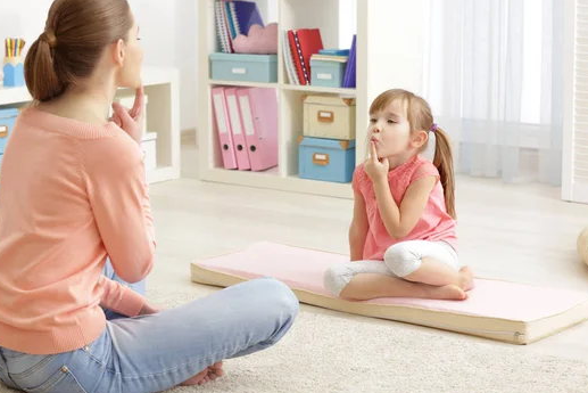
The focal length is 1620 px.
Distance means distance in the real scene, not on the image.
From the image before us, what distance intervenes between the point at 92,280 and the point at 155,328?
16 centimetres

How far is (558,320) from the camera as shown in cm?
360

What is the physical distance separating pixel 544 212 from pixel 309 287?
69.6 inches

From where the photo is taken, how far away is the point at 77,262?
2745 millimetres

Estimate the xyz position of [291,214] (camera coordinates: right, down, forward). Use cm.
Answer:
(-1, 6, 547)

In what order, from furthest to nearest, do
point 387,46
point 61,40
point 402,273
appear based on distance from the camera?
1. point 387,46
2. point 402,273
3. point 61,40

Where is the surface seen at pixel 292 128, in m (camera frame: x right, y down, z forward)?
(0.00, -0.26, 6.13)

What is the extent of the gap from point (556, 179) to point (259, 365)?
315cm

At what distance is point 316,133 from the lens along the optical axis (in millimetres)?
5967

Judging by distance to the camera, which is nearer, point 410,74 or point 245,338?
point 245,338

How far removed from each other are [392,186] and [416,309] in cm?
32

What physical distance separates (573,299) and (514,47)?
2.66 m

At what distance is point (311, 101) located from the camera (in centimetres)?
594

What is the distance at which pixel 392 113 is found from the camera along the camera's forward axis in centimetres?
382

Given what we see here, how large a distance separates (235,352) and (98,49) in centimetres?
62

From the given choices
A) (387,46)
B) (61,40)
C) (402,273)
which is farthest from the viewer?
(387,46)

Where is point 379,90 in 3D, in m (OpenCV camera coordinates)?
(0.30, -0.38, 5.75)

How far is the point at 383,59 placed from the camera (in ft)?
18.9

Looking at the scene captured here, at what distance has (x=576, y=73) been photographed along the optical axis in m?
5.62

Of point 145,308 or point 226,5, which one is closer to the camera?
point 145,308

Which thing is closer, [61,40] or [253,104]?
[61,40]

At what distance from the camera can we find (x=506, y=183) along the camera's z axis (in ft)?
20.6

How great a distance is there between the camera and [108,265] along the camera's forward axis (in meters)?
3.14
